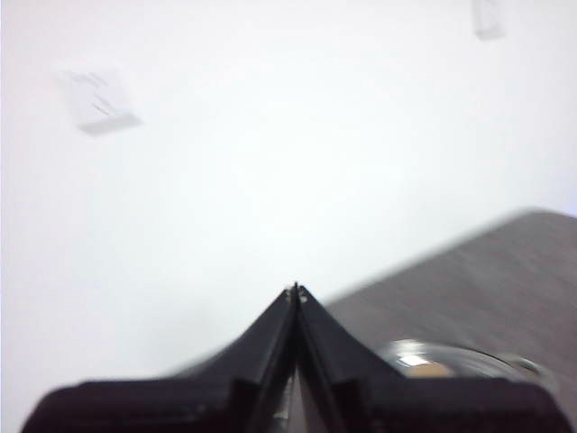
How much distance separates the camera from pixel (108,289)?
~72.2 cm

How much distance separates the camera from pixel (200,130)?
~71.4 cm

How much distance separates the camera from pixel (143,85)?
~65.5 cm

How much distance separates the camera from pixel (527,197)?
~114.9 cm

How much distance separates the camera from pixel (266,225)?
~82.1 cm

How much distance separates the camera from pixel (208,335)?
~83.6 cm

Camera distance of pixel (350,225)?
~91.2 cm

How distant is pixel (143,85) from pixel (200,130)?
~11.3 cm

